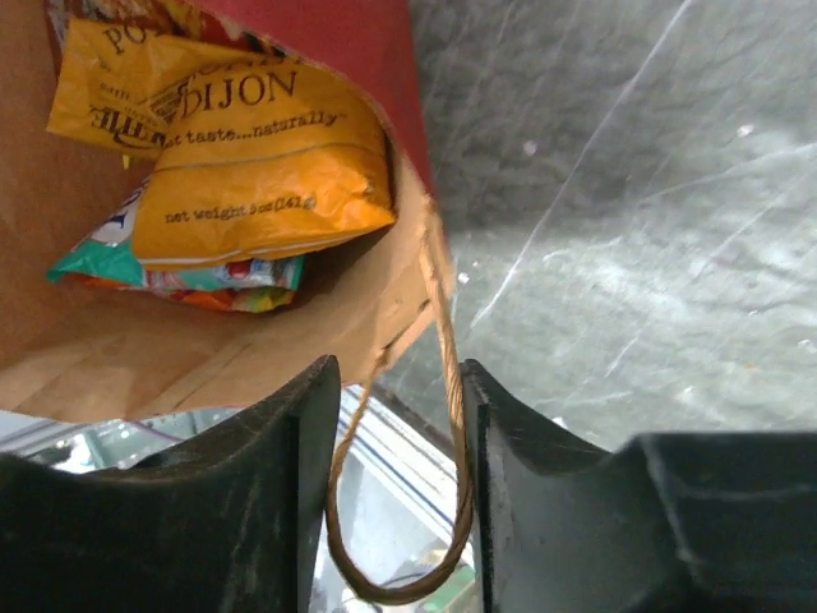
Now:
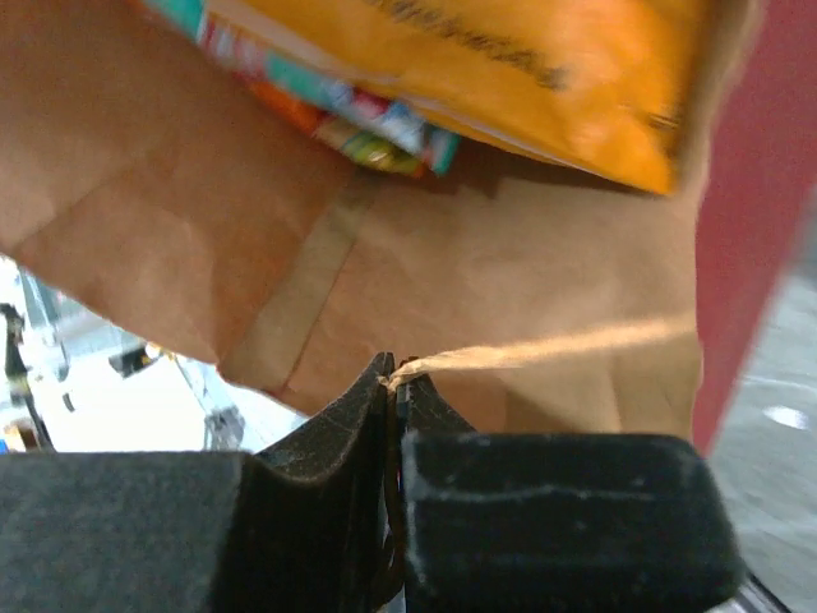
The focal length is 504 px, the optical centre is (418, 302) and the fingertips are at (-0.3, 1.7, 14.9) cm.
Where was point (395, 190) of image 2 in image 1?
[280, 316]
